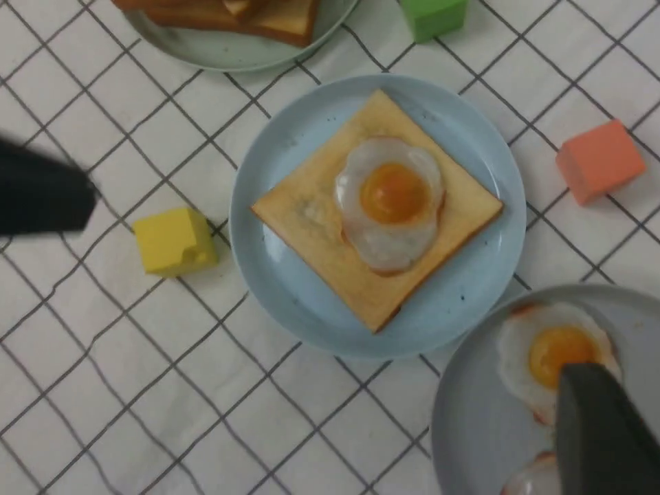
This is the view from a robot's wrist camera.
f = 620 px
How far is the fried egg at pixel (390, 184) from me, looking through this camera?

roughly 38.2 cm

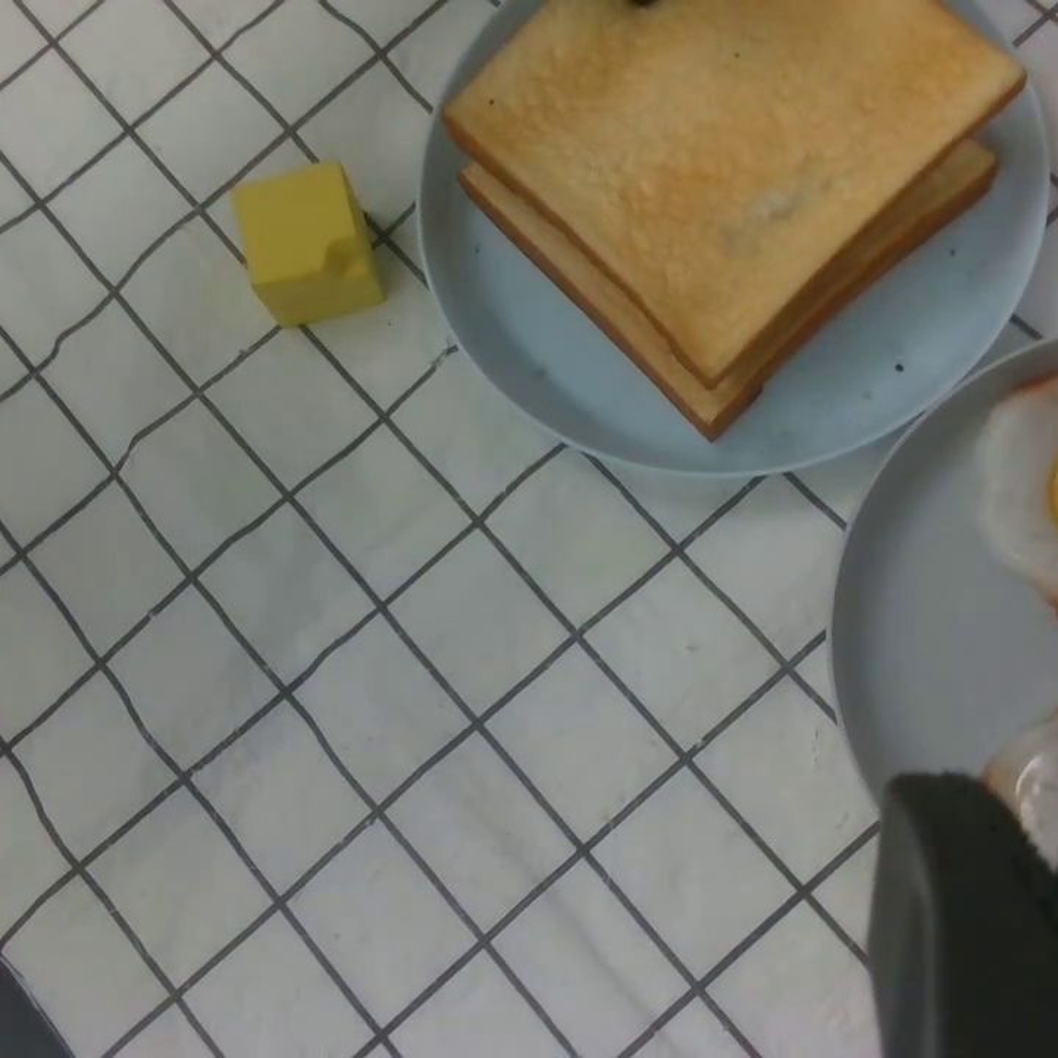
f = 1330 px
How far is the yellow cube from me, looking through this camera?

roughly 40.8 cm

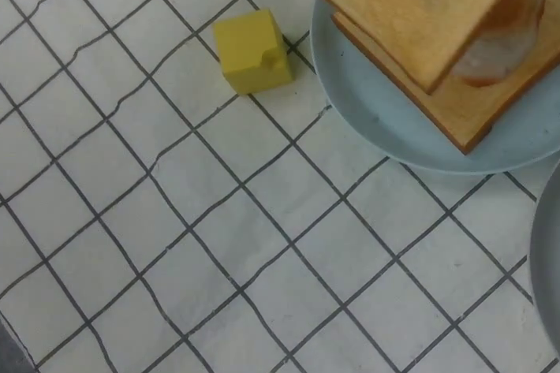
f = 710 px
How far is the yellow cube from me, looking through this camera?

roughly 41.5 cm

